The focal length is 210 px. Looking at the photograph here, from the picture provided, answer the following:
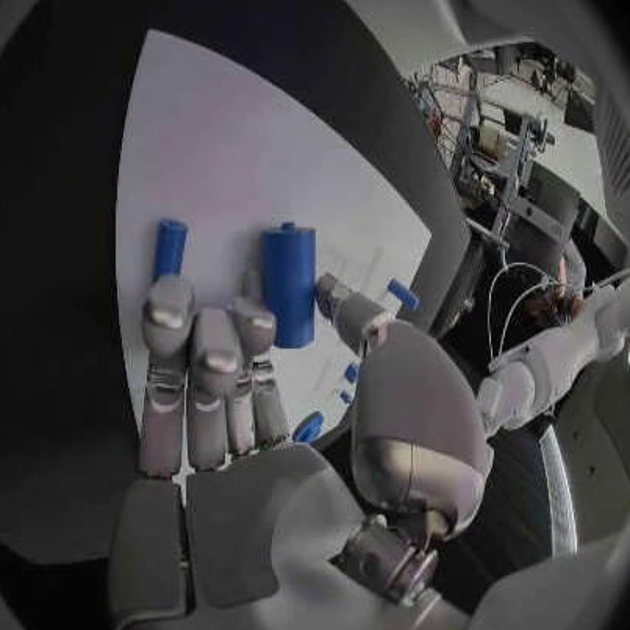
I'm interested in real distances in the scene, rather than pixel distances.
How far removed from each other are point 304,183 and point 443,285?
0.578m

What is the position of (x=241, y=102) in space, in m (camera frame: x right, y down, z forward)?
(-0.035, -0.088, 0.083)

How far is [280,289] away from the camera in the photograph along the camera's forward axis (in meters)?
0.121

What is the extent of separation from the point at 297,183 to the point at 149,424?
0.440ft

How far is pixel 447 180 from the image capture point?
0.277m

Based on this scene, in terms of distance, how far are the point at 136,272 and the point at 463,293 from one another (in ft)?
5.577

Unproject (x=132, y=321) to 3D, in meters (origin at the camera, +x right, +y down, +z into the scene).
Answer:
(-0.105, 0.002, 0.091)

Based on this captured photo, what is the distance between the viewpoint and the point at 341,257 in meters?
0.188

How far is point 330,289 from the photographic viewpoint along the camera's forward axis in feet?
0.400

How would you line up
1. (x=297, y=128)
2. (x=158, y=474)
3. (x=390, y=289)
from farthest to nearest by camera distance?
(x=390, y=289) → (x=297, y=128) → (x=158, y=474)

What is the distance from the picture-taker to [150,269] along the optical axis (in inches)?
3.52

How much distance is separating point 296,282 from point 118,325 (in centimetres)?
11.0

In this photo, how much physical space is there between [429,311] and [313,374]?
0.466 meters

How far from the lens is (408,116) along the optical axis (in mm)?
162

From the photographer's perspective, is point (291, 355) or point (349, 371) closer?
point (291, 355)

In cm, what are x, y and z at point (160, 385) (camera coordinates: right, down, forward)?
(-6.1, 2.2, 6.7)

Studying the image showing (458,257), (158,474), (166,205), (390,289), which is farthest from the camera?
(458,257)

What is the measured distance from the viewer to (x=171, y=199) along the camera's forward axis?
83mm

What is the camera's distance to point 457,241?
46.7 centimetres

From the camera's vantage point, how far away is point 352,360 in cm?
31.2

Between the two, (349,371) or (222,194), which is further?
(349,371)

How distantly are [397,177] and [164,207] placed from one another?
210 millimetres

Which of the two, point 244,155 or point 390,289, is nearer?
point 244,155
